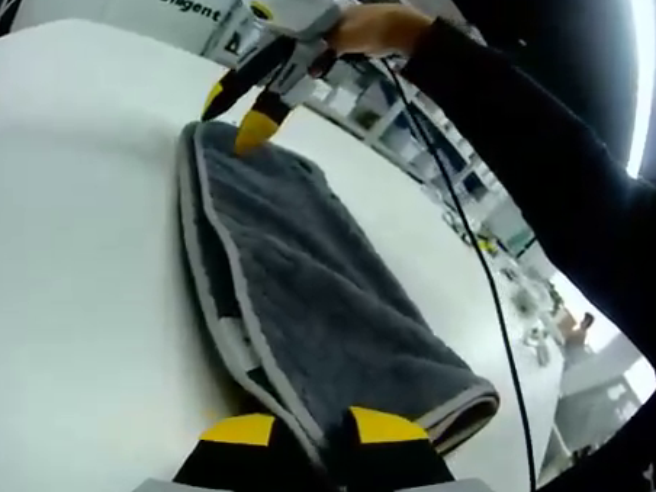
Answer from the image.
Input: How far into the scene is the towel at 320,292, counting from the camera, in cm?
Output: approximately 16.2 centimetres
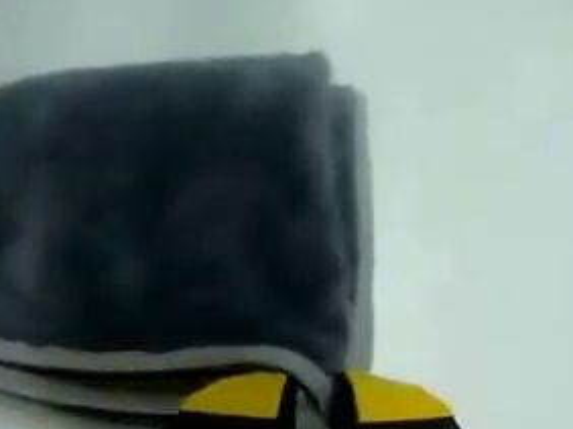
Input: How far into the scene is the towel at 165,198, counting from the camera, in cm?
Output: approximately 18.6 centimetres
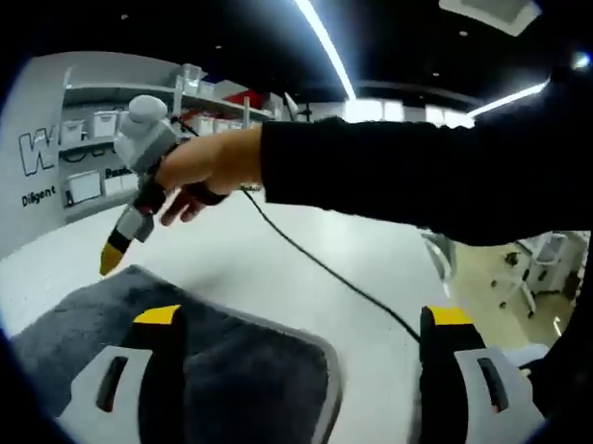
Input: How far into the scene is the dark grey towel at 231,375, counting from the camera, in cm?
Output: approximately 12.0 centimetres
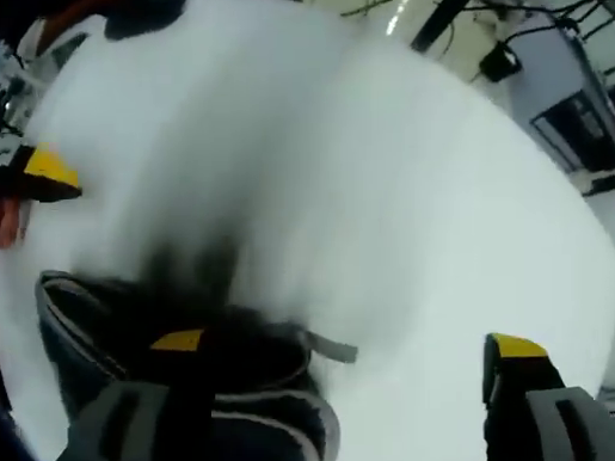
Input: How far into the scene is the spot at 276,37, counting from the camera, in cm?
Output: approximately 16.9 centimetres
